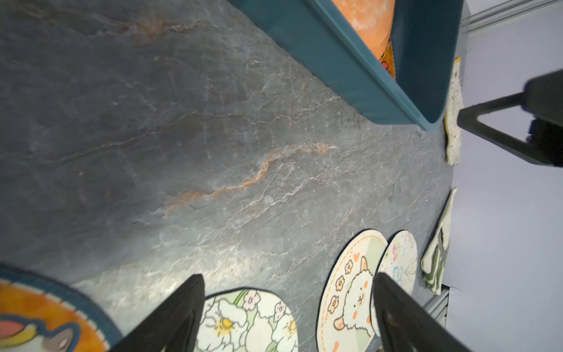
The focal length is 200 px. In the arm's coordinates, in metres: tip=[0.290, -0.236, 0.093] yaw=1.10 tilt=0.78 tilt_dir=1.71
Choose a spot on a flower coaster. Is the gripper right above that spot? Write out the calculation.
Flower coaster: at (247, 318)
Where the gripper would land: (222, 238)
Offset right in the image ≈ 0.022 m
Offset up in the image ≈ -0.071 m
Image right, in the arm's axes = (cos(yaw), sin(yaw)) = (cos(1.10), sin(1.10)) = (0.454, 0.891)
Image up, in the arm's axes = (-sin(yaw), cos(yaw)) = (-0.891, 0.454)
Move = offset right · image right + offset up · image up = 0.022 · (0.454, 0.891) + (-0.071) · (-0.891, 0.454) = (0.073, -0.013) m
Goal = tip + move = (0.290, -0.236) + (0.073, -0.013) = (0.363, -0.249) m
Length of the move = √(0.073² + (-0.013)²) = 0.074 m
Lined up (within 0.02 m)? 0.074 ≥ 0.02, so no
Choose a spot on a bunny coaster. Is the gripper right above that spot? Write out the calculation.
Bunny coaster: at (347, 312)
Where the gripper would land: (222, 238)
Offset right in the image ≈ 0.168 m
Offset up in the image ≈ -0.131 m
Image right, in the arm's axes = (cos(yaw), sin(yaw)) = (cos(1.10), sin(1.10)) = (0.454, 0.891)
Image up, in the arm's axes = (-sin(yaw), cos(yaw)) = (-0.891, 0.454)
Move = offset right · image right + offset up · image up = 0.168 · (0.454, 0.891) + (-0.131) · (-0.891, 0.454) = (0.193, 0.090) m
Goal = tip + move = (0.290, -0.236) + (0.193, 0.090) = (0.483, -0.146) m
Length of the move = √(0.193² + 0.090²) = 0.213 m
Lined up (within 0.02 m)? 0.213 ≥ 0.02, so no
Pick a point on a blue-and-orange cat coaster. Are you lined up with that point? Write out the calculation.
Blue-and-orange cat coaster: at (51, 319)
Where the gripper would land: (222, 238)
Offset right in the image ≈ -0.090 m
Offset up in the image ≈ -0.020 m
Image right, in the arm's axes = (cos(yaw), sin(yaw)) = (cos(1.10), sin(1.10)) = (0.454, 0.891)
Image up, in the arm's axes = (-sin(yaw), cos(yaw)) = (-0.891, 0.454)
Move = offset right · image right + offset up · image up = -0.090 · (0.454, 0.891) + (-0.020) · (-0.891, 0.454) = (-0.023, -0.089) m
Goal = tip + move = (0.290, -0.236) + (-0.023, -0.089) = (0.267, -0.325) m
Length of the move = √((-0.023)² + (-0.089)²) = 0.092 m
Lined up (within 0.02 m)? 0.092 ≥ 0.02, so no
